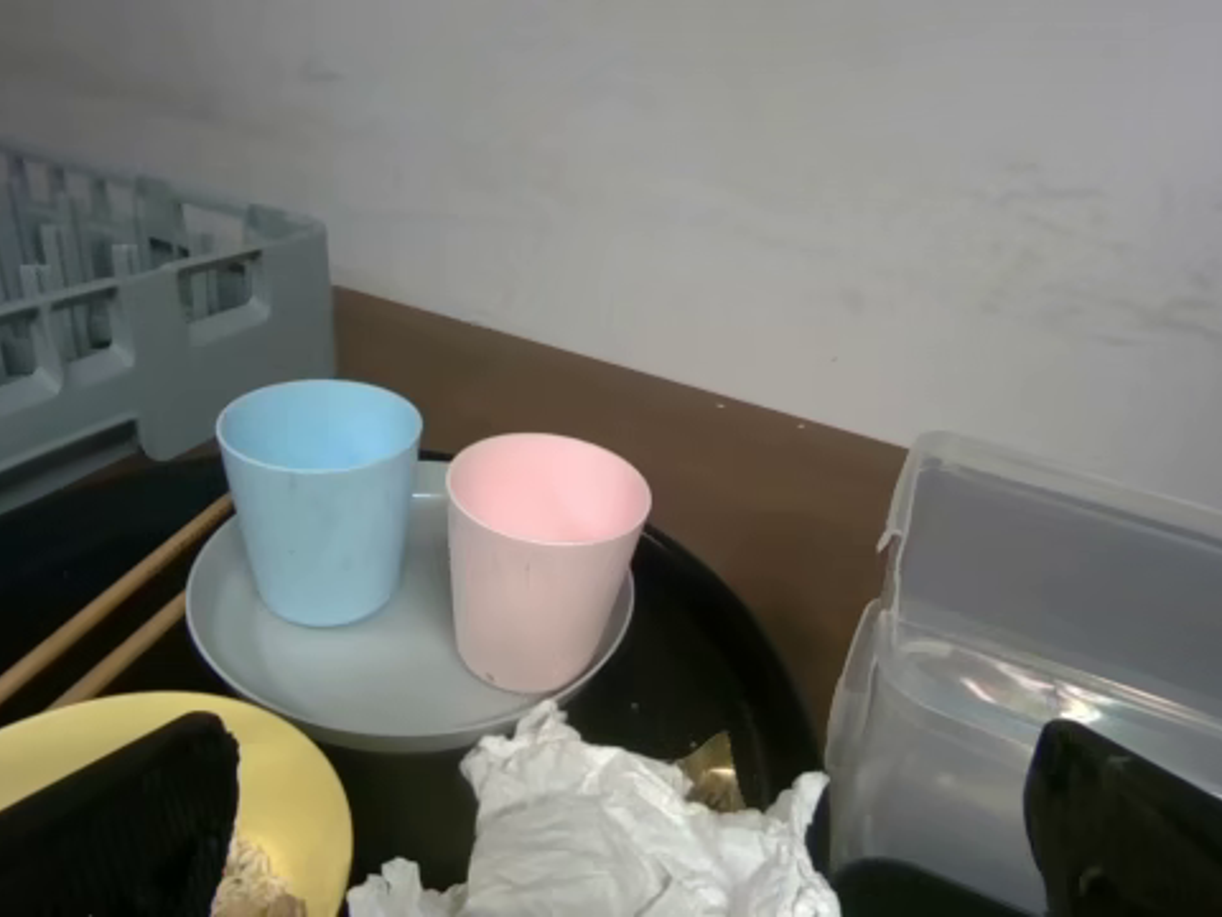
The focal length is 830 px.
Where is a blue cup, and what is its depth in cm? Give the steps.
Location: (319, 434)
Endpoints: (319, 380), (319, 625)
Size in pixels = 625 − 380 = 245 px
True size ≈ 10.3 cm
Distance = focal length × true size ÷ size in pixels = 830 × 10.3 ÷ 245 = 34.9 cm
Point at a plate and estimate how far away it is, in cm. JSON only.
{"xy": [370, 678], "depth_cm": 33.0}
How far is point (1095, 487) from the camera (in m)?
0.36
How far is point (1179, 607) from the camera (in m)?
0.36
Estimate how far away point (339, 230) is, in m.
0.71
